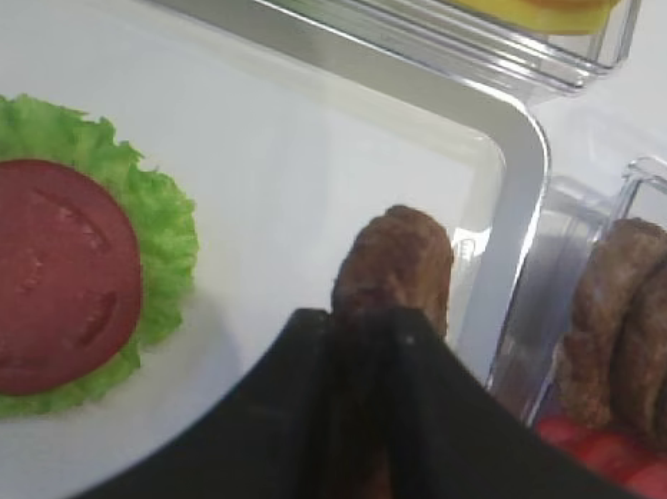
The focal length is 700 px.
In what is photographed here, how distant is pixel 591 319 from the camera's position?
9.62 inches

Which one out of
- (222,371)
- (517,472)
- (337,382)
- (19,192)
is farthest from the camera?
(222,371)

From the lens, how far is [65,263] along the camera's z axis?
25.4 centimetres

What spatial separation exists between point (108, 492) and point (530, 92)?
266 millimetres

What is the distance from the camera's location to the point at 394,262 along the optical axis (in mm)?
131

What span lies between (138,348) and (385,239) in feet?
0.588

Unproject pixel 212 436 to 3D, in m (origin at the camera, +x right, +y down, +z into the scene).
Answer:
(-0.013, 0.020, 0.078)

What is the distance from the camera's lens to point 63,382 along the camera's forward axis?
0.253 metres

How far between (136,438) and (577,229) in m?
0.210

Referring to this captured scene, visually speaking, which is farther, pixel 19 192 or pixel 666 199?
pixel 666 199

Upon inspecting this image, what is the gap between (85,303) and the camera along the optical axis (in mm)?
255

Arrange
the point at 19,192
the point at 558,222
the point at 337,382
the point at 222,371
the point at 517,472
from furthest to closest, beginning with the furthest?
the point at 558,222
the point at 222,371
the point at 19,192
the point at 337,382
the point at 517,472

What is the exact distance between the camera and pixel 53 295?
9.98 inches

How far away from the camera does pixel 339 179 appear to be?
304mm

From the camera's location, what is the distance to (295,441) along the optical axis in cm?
7.7

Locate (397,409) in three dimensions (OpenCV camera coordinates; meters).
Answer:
(0.009, 0.023, 0.100)

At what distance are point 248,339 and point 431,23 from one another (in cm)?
14.6

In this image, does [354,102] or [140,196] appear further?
[354,102]

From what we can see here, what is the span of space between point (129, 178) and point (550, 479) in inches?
8.92

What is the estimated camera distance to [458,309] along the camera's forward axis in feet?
1.007

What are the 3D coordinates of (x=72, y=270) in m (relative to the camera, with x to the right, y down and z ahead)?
(-0.093, 0.007, 0.255)

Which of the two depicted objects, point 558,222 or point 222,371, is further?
point 558,222

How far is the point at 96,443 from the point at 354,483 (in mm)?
194
